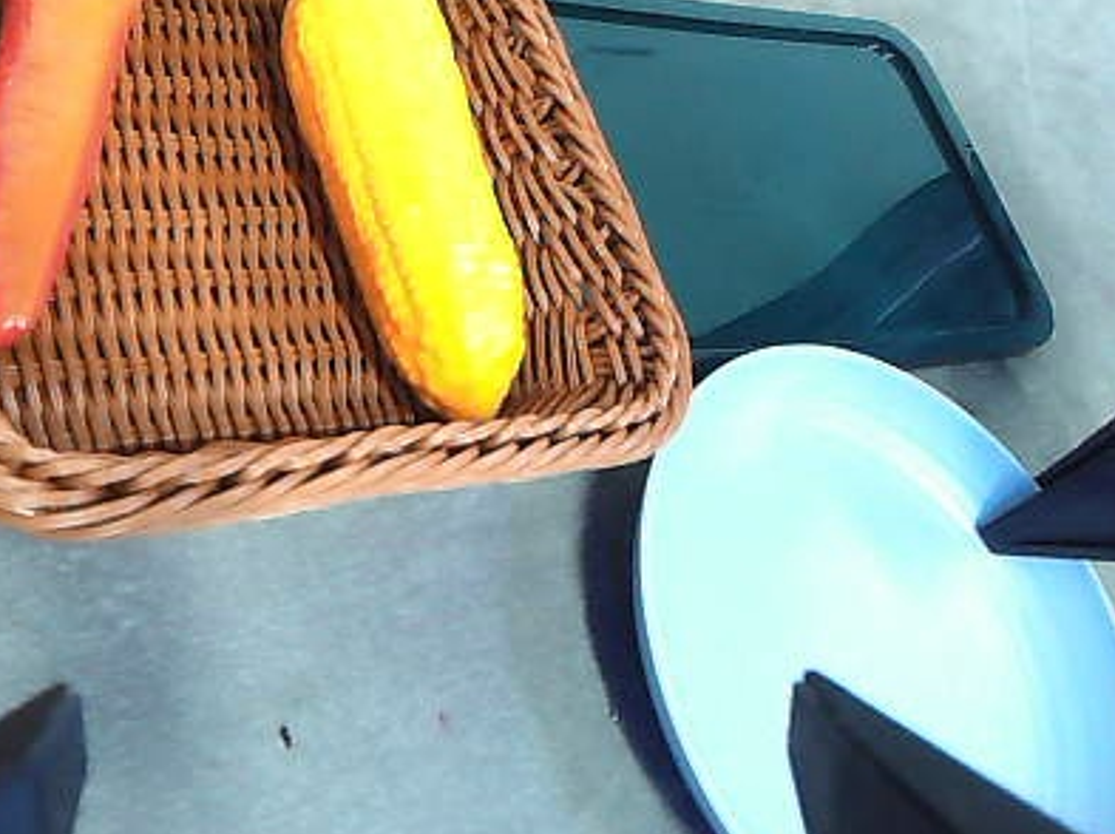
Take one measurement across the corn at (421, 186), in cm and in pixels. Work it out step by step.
Real size ≈ 4.3 cm
Edges: (335, 215), (488, 164)
Size in pixels = sqrt((488 - 335)^2 + (215 - 164)^2) = 161 px
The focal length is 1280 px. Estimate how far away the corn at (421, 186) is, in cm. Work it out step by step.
Distance = focal length * real size / size in pixels = 1280 * 4.3 / 161 = 34.2 cm
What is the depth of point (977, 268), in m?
0.539
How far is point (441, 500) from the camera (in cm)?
36.0
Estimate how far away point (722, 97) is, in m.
0.507
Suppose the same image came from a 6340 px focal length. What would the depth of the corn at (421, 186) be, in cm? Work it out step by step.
Distance = focal length * real size / size in pixels = 6340 * 4.3 / 161 = 169.3 cm
